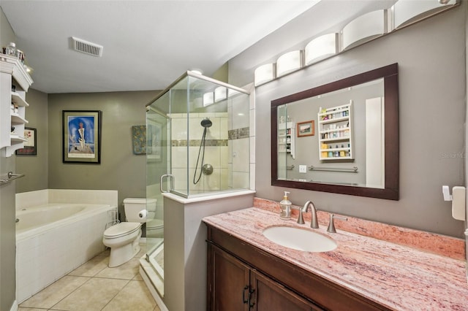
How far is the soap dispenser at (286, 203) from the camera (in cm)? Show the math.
Edge pixels: (285, 191), (285, 219)
True size ≈ 20.7 cm
Apparent size = 219 − 191 = 28 px
Focal length ≈ 190 px
Distance from the camera = focal length × true size / apparent size = 190 × 20.7 / 28 = 140.5 cm
